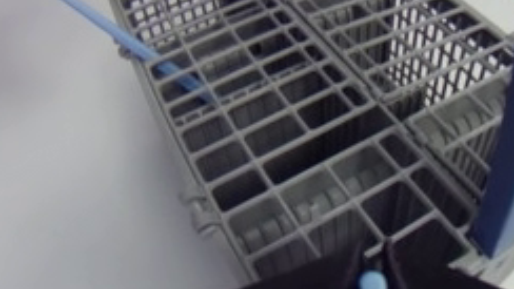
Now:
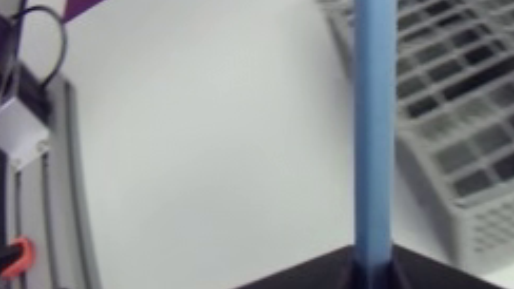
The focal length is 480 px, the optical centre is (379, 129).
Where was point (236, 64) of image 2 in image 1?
[70, 92]
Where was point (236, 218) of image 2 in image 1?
[47, 279]
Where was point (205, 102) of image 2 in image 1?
[31, 134]
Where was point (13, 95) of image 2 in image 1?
out of view
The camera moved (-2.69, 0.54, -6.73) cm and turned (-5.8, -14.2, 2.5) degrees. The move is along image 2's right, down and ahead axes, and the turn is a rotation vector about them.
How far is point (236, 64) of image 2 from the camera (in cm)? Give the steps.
In image 1: (70, 92)
Lens distortion: too large to triangulate
Depth by eye ≈ 44.7 cm
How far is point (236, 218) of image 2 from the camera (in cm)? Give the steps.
In image 1: (47, 279)
Lens distortion: too large to triangulate
Depth by eye ≈ 35.0 cm
